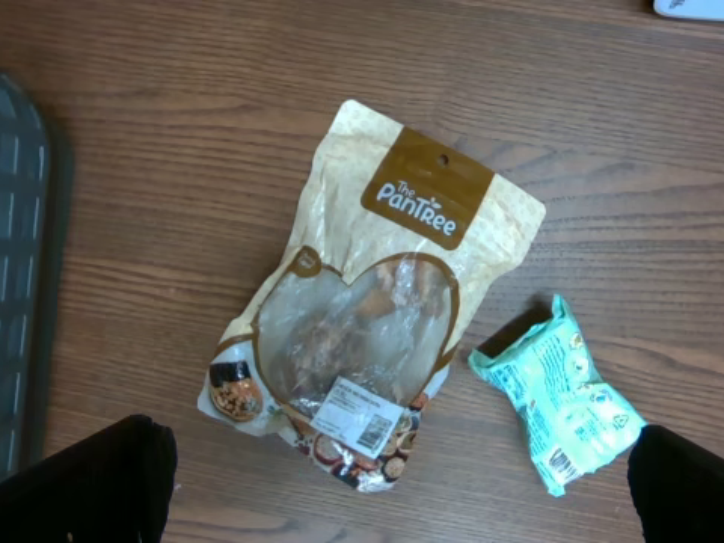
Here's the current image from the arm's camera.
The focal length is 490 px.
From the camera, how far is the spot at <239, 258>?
From where the picture was taken, the spot at <239, 258> is about 35.0 cm away.

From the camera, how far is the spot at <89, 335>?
From where the picture was taken, the spot at <89, 335> is about 36.4 cm away.

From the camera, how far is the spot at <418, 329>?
From where the picture was taken, the spot at <418, 329> is about 31.5 cm away.

